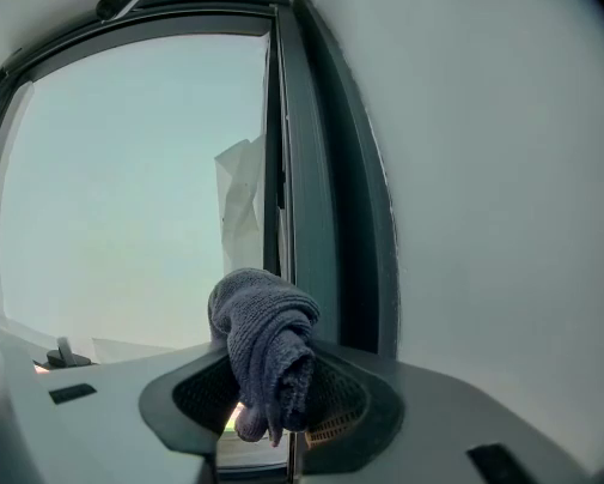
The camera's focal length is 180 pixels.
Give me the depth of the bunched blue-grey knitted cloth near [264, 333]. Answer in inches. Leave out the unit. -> 3.0
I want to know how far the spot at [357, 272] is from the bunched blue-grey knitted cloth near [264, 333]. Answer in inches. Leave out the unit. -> 3.0
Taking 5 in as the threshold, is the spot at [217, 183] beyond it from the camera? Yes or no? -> yes
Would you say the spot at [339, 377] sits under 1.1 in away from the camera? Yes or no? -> no
